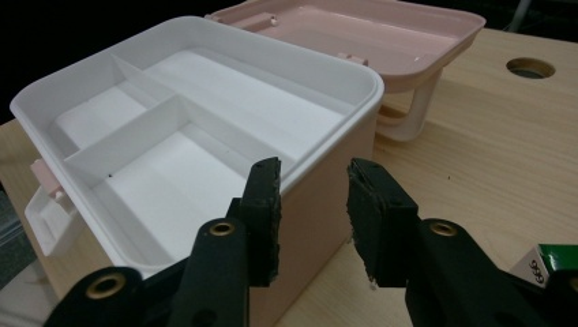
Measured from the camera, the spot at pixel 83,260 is 261 mm away.
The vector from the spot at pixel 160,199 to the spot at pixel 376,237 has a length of 124 mm.
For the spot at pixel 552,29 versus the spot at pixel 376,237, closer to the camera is the spot at pixel 376,237.
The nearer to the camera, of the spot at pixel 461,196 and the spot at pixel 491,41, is the spot at pixel 461,196.
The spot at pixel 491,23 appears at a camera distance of 1597 mm.
